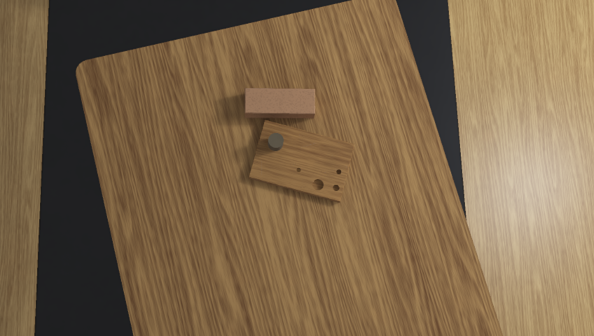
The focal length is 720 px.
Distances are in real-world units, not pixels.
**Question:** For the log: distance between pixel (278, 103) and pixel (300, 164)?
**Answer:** Approximately 83 mm.

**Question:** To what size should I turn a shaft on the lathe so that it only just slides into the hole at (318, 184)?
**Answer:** Approximately 14 mm.

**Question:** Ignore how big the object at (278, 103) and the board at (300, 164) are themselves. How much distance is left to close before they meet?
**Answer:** Approximately 5 mm.

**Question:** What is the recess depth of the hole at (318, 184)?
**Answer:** Approximately 5 mm.

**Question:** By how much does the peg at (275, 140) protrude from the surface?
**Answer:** Approximately 18 mm.

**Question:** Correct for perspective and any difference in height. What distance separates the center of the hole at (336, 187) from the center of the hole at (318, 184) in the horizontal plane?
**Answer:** Approximately 23 mm.

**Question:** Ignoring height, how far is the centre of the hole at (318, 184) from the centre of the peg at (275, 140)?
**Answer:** Approximately 75 mm.

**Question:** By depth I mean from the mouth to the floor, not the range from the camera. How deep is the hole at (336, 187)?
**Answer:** Approximately 4 mm.

